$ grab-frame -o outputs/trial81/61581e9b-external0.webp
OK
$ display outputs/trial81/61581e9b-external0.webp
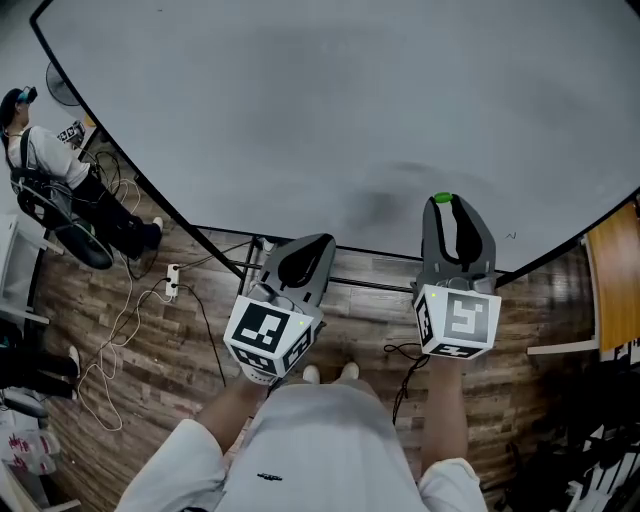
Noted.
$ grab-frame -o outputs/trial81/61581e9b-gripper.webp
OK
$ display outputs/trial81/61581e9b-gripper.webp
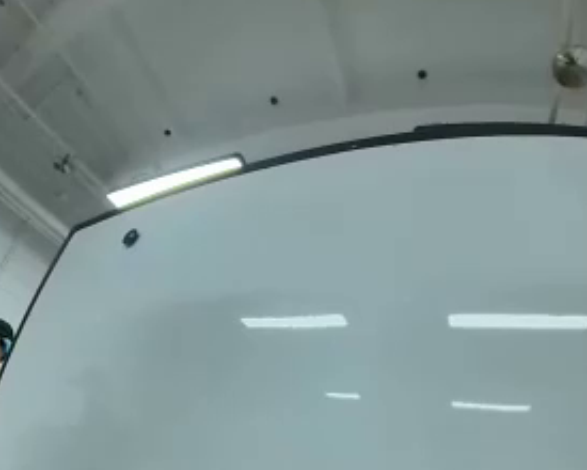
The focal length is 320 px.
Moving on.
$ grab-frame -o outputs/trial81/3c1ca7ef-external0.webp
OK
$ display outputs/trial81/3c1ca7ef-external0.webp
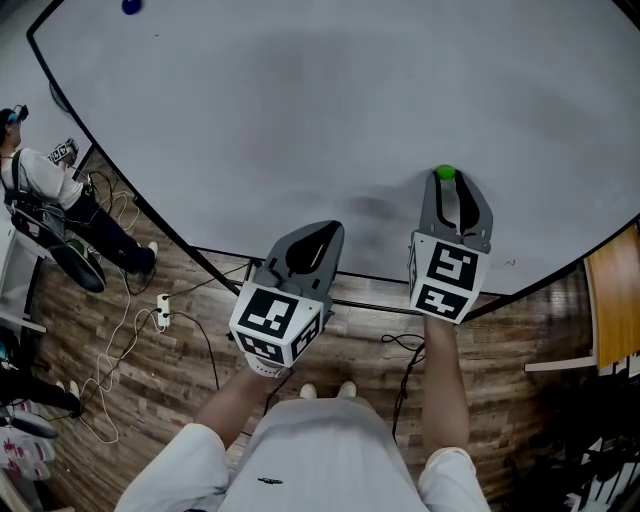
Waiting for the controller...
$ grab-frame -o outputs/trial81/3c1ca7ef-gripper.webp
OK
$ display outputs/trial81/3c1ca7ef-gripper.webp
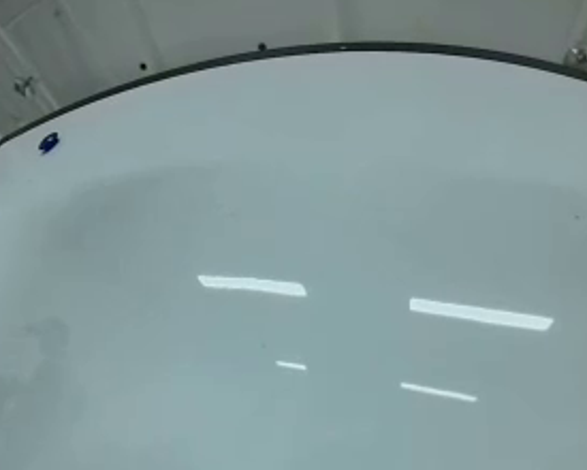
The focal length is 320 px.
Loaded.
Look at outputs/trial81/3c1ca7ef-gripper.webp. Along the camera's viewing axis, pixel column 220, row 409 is 4.3 inches out.
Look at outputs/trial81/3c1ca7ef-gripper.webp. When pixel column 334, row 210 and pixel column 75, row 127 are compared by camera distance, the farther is pixel column 75, row 127.
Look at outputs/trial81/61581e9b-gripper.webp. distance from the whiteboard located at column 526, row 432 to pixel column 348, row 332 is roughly 5.5 inches
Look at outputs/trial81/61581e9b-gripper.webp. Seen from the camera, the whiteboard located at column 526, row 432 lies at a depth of 5.4 inches.
